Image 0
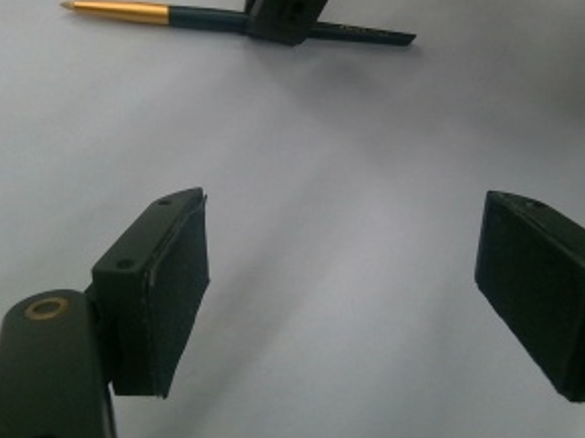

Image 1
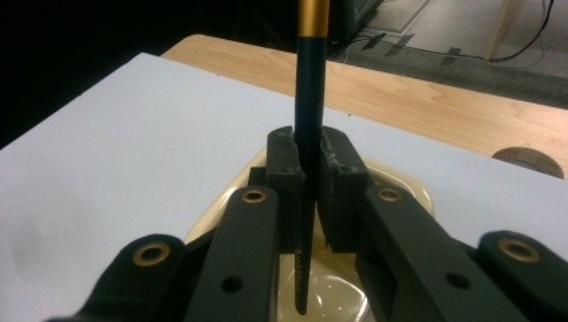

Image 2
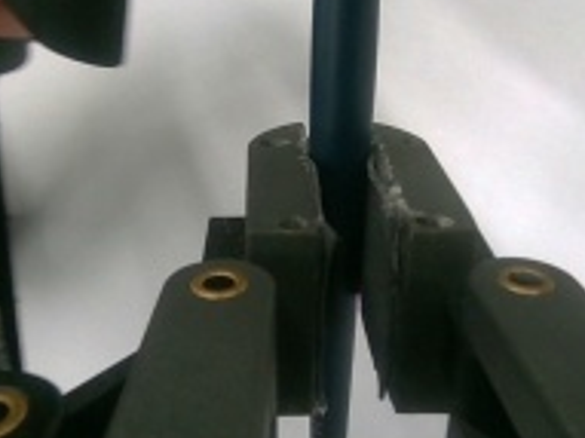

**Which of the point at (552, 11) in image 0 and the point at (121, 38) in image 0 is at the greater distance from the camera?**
The point at (552, 11) in image 0 is further away.

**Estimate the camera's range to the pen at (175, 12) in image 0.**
Maybe 17.5 cm.

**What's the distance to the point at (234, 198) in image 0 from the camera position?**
Close to 15.7 cm.

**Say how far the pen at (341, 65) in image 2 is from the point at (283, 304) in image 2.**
Just about 3.5 cm.

